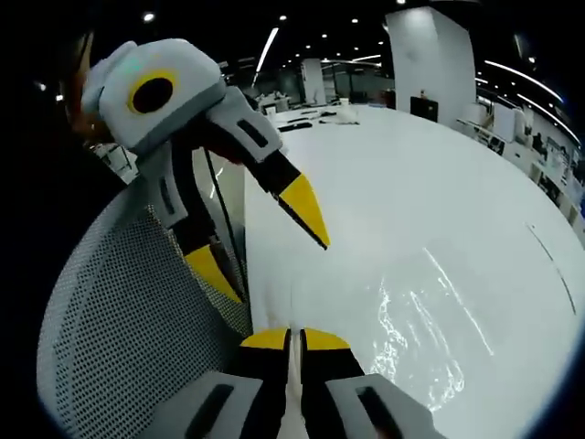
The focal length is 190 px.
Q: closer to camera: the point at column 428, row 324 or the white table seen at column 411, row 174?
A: The point at column 428, row 324.
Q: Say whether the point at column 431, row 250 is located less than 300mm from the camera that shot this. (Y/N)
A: Y.
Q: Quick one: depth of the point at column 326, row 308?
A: 18.2cm.
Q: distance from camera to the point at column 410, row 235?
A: 23.3cm.
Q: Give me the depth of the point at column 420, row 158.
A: 41.6cm.
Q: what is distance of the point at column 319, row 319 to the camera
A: 17.4cm.
